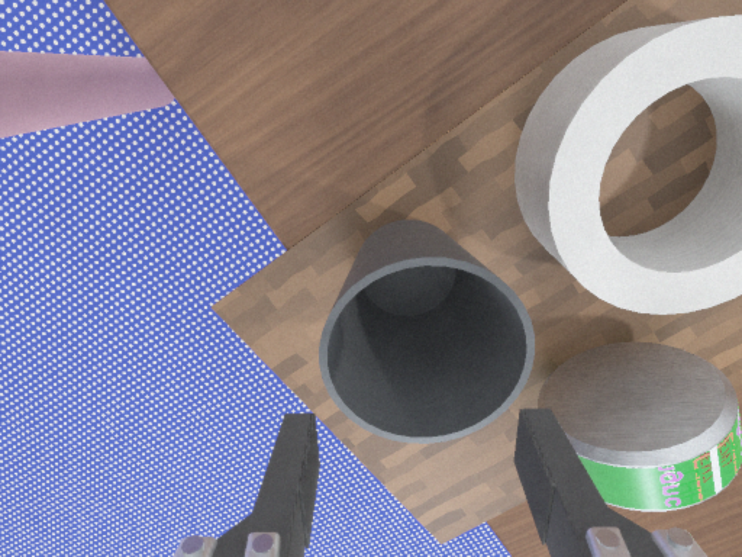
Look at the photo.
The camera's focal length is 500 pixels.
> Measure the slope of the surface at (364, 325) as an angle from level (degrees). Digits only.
82
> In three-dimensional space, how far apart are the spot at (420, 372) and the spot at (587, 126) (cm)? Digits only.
12.2
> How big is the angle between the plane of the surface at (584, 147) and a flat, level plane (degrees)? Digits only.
0
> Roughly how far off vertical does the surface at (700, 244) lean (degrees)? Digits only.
0
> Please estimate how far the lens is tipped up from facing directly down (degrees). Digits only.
23
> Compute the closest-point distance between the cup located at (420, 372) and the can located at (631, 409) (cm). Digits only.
5.4
